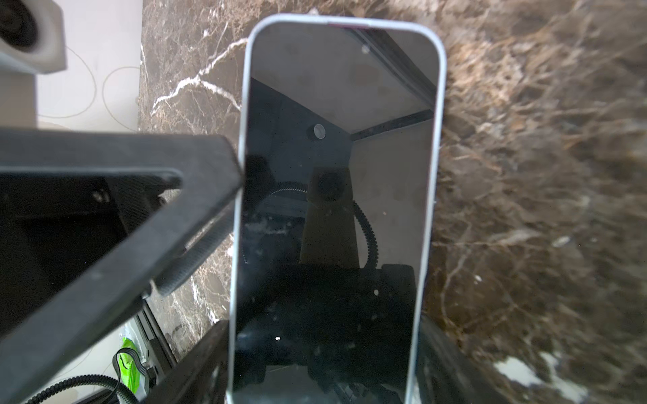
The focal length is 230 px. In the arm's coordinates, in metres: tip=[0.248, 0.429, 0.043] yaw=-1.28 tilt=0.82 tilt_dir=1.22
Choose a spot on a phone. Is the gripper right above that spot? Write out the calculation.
Phone: pixel (293, 287)
Spot straight below the gripper: (321, 328)
Offset right in the image ≈ -0.003 m
Offset up in the image ≈ 0.020 m
Image right, in the arm's axes = (cos(yaw), sin(yaw)) = (cos(-1.28), sin(-1.28)) = (0.287, -0.958)
Image up, in the arm's axes = (-sin(yaw), cos(yaw)) = (0.958, 0.287)
Move = offset right × image right + offset up × image up = -0.003 × (0.287, -0.958) + 0.020 × (0.958, 0.287) = (0.018, 0.009) m
Goal = tip + move = (0.248, 0.429) + (0.018, 0.009) = (0.266, 0.438) m
Length of the move = √(0.018² + 0.009²) = 0.02012 m
Lined up (within 0.02 m)? 0.02012 ≥ 0.02, so no
